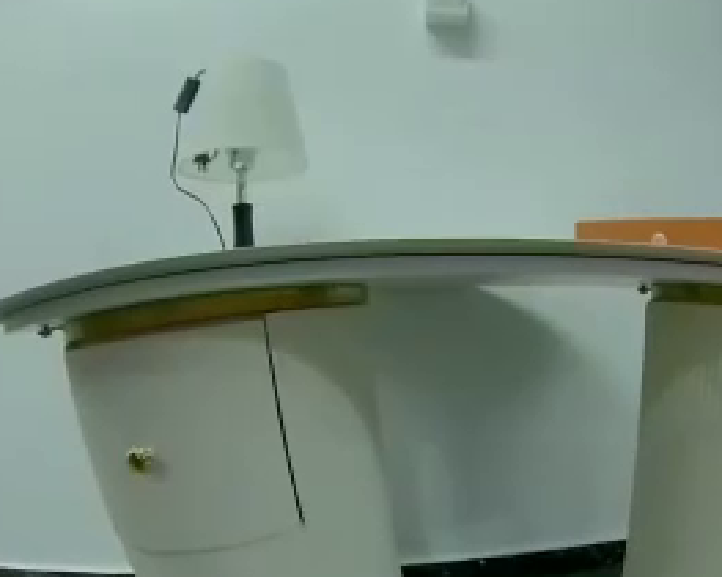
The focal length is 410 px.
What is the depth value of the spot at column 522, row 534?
812 millimeters
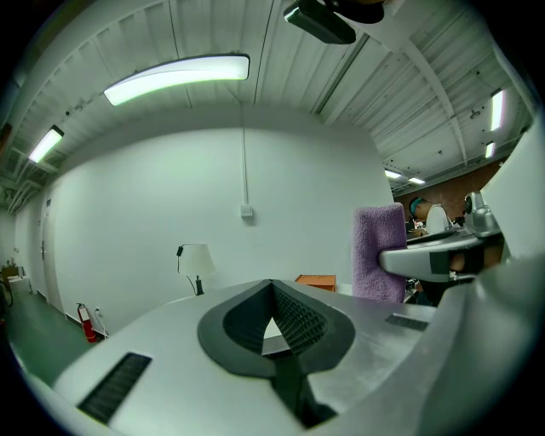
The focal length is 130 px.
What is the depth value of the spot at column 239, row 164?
1030 millimeters
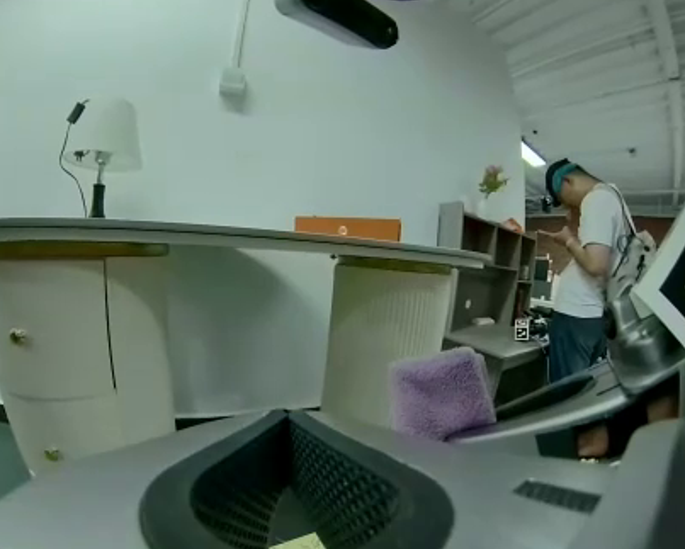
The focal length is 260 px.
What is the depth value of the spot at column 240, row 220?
821 millimeters
